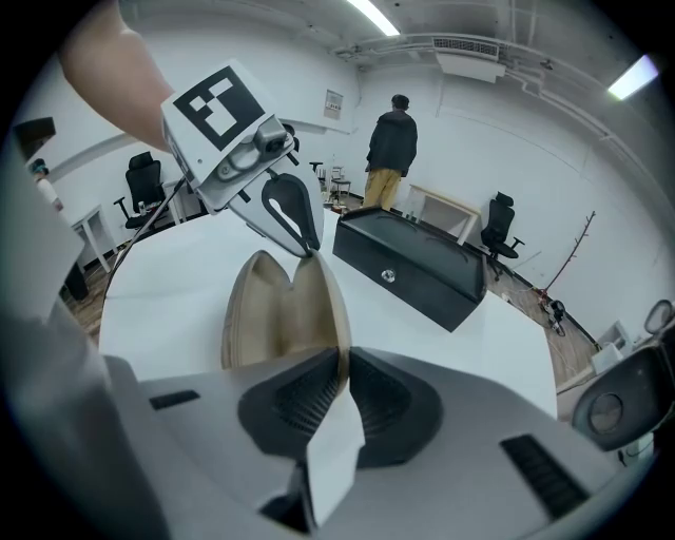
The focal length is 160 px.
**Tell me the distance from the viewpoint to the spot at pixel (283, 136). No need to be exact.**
107mm

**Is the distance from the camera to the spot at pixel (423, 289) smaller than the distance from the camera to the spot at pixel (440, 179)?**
yes

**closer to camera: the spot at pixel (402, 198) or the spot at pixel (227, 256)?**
the spot at pixel (227, 256)

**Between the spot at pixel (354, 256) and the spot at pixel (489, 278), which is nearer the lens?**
the spot at pixel (354, 256)

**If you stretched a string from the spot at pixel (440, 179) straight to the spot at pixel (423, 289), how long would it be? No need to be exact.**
3182mm

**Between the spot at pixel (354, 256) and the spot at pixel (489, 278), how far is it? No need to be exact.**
2636mm

